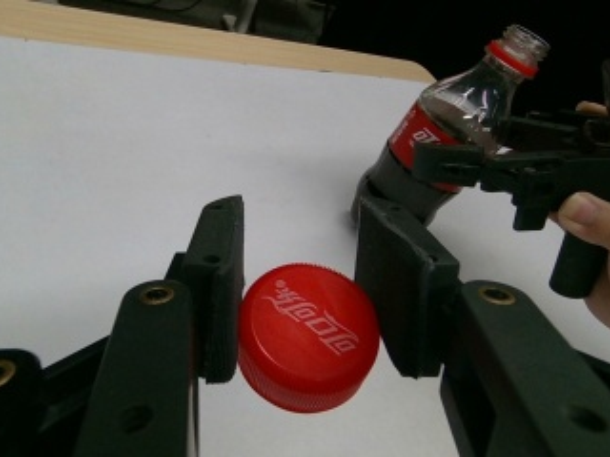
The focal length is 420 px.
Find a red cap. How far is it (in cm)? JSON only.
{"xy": [307, 337], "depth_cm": 8.7}
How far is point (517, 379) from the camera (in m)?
0.055
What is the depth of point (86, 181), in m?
0.267
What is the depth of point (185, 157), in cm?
31.6
